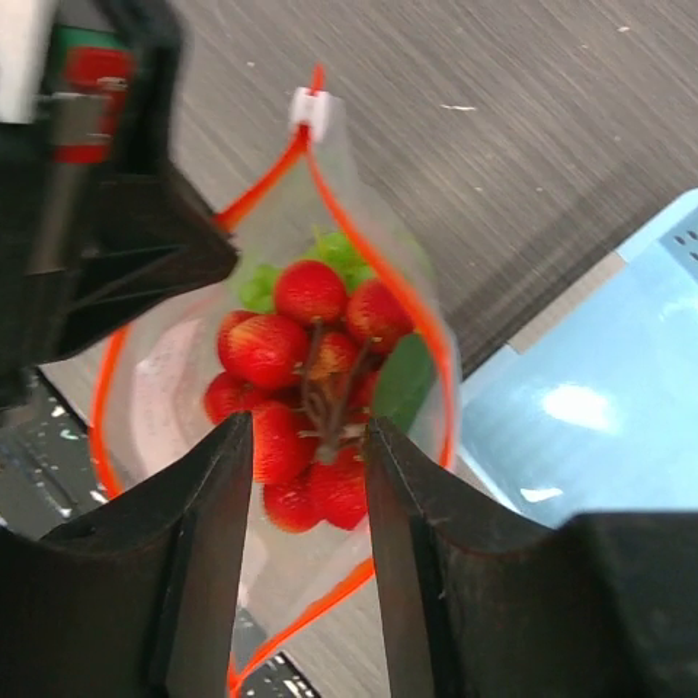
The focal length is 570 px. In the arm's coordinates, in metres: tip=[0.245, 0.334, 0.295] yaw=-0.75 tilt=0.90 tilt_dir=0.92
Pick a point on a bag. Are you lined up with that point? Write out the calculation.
Bag: at (356, 345)
Spot straight below the gripper: (339, 401)
Offset right in the image ≈ 0.007 m
Offset up in the image ≈ 0.027 m
Image right, in the arm's axes = (cos(yaw), sin(yaw)) = (cos(-0.75), sin(-0.75)) = (0.732, -0.682)
Image up, in the arm's axes = (-sin(yaw), cos(yaw)) = (0.682, 0.732)
Move = offset right × image right + offset up × image up = 0.007 × (0.732, -0.682) + 0.027 × (0.682, 0.732) = (0.024, 0.015) m
New position = tip + move = (0.245, 0.334) + (0.024, 0.015) = (0.269, 0.349) m
Length of the move = √(0.024² + 0.015²) = 0.028 m
Lined up (within 0.02 m)? 0.028 ≥ 0.02, so no
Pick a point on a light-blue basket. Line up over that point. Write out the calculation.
Light-blue basket: at (647, 403)
Spot straight below the gripper: (339, 401)
Offset right in the image ≈ 0.203 m
Offset up in the image ≈ -0.009 m
Image right, in the arm's axes = (cos(yaw), sin(yaw)) = (cos(-0.75), sin(-0.75)) = (0.732, -0.682)
Image up, in the arm's axes = (-sin(yaw), cos(yaw)) = (0.682, 0.732)
Move = offset right × image right + offset up × image up = 0.203 × (0.732, -0.682) + (-0.009) × (0.682, 0.732) = (0.142, -0.145) m
New position = tip + move = (0.245, 0.334) + (0.142, -0.145) = (0.387, 0.189) m
Length of the move = √(0.142² + (-0.145)²) = 0.203 m
Already lined up (within 0.02 m)? 0.203 ≥ 0.02, so no
